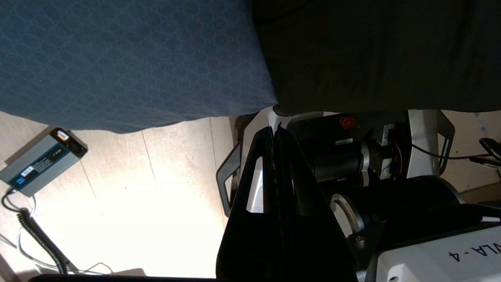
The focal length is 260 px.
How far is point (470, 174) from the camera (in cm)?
108.1
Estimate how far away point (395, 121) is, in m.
0.588
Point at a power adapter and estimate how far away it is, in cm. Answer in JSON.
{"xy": [43, 162], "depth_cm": 69.6}
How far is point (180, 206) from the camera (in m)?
0.885
